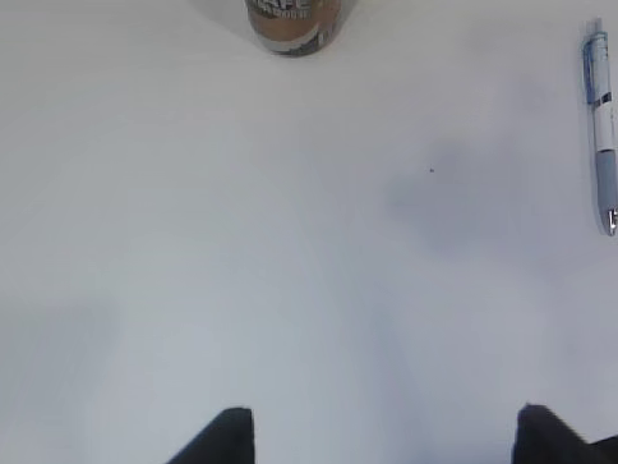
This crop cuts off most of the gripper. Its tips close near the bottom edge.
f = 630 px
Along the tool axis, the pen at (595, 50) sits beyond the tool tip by 348mm.
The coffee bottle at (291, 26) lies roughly 312mm from the fingertips.
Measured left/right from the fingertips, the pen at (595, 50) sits 143mm to the right.
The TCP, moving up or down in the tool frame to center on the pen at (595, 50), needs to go 68mm up.
